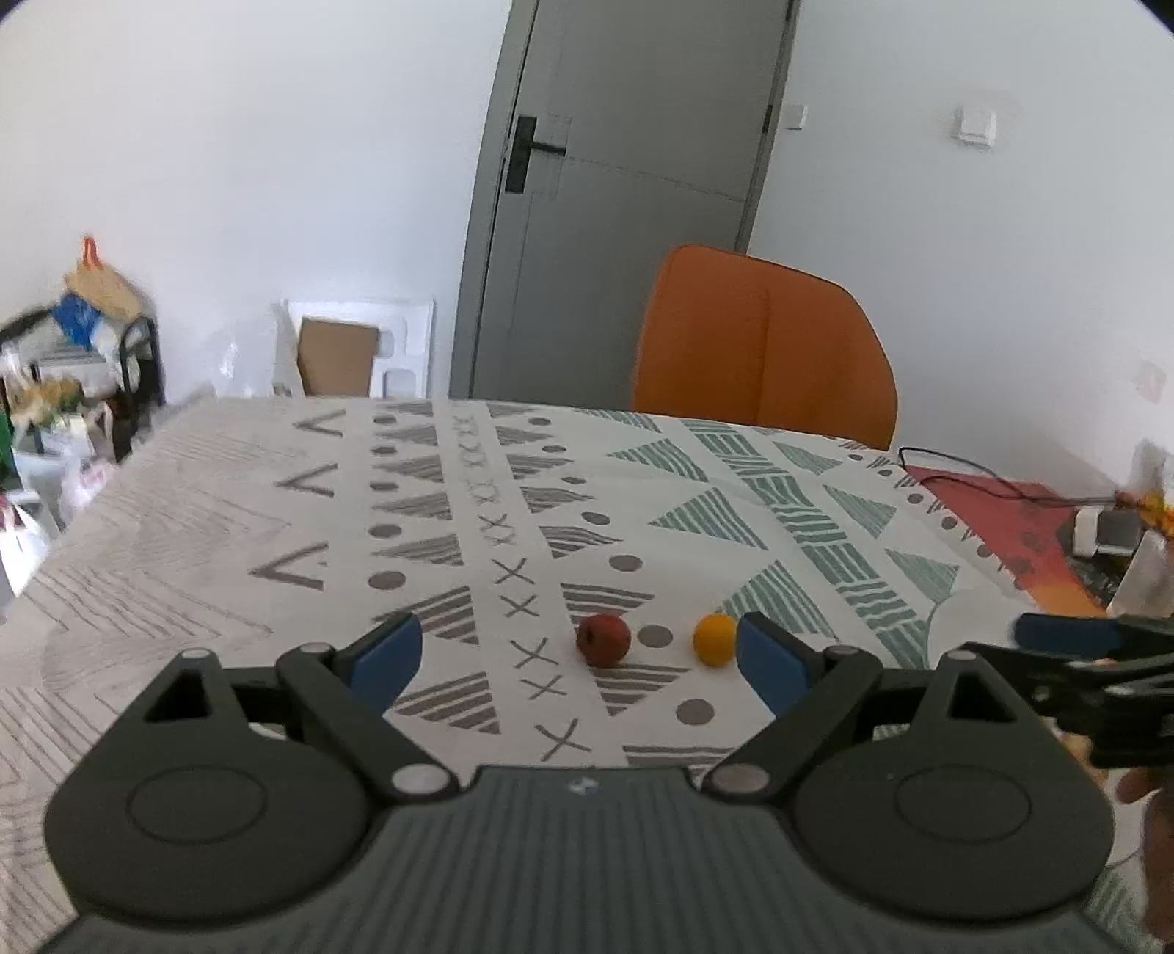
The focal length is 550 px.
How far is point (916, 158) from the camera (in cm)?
91.3
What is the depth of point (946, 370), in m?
0.93
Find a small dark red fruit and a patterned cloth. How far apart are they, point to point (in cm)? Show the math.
Small dark red fruit: pixel (601, 637), depth ≈ 23.5 cm
Patterned cloth: pixel (263, 528), depth ≈ 27.0 cm
Offset across the image ≈ 19.3 cm
Depth offset = 27.0 - 23.5 = 3.5 cm
Total distance = √(offset across the image² + depth offset²) = √(19.3² + 3.5²) = 19.6 cm
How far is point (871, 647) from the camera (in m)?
0.28
